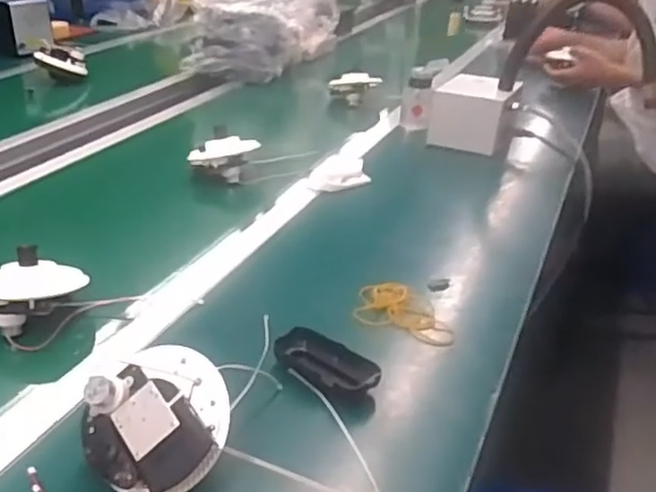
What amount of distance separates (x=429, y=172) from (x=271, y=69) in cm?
61.7

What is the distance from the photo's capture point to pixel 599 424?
1714 mm

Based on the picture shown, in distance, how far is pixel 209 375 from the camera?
546mm

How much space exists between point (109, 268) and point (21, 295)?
41.7 centimetres

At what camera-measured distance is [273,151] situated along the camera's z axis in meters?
1.781

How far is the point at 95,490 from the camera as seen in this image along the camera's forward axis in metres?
0.518

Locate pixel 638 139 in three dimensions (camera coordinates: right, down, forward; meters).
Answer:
(0.705, -0.241, 1.662)

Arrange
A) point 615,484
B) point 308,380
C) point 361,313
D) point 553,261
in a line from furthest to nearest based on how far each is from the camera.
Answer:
point 615,484
point 553,261
point 361,313
point 308,380

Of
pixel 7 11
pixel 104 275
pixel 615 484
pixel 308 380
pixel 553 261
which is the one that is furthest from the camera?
pixel 7 11

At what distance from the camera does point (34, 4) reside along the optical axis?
69.00 inches

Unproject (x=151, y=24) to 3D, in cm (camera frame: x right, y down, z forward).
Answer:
(-58.4, -73.0, 222.2)

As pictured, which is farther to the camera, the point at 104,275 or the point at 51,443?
the point at 104,275

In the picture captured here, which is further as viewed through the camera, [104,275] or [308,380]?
[104,275]

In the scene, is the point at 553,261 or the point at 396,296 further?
the point at 553,261

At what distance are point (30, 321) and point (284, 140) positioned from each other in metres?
1.144

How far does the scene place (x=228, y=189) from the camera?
3.660 ft

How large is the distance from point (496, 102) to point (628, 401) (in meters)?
0.972

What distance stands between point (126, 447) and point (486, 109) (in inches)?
37.45

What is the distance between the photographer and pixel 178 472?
1.674 ft

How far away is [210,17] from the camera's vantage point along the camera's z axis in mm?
1640

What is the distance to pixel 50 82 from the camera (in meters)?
1.561

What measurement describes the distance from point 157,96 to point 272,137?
320mm

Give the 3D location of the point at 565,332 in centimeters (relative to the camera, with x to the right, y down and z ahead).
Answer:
(56.0, 20.8, 167.9)
